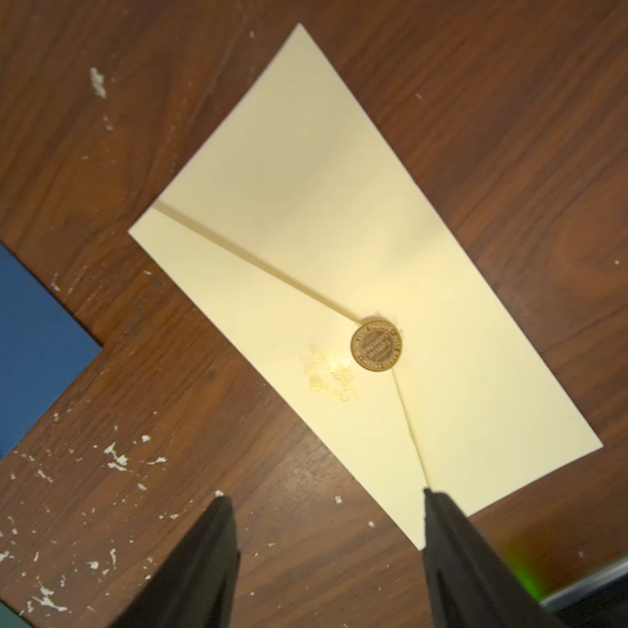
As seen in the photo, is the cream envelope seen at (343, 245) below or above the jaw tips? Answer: above
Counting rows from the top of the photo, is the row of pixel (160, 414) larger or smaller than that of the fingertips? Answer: smaller
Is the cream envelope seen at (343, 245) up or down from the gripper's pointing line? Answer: up
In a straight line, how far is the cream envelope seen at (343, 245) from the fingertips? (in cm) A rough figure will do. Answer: 11
